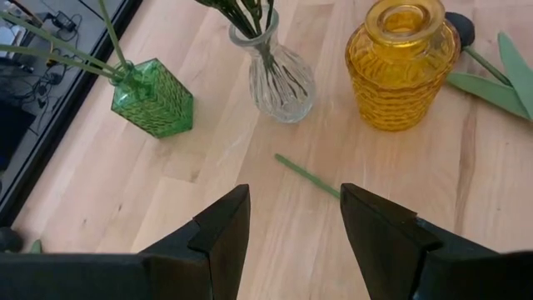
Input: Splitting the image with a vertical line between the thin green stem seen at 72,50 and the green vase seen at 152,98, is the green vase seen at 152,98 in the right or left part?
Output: right
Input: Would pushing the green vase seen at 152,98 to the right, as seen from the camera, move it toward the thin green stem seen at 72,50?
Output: no
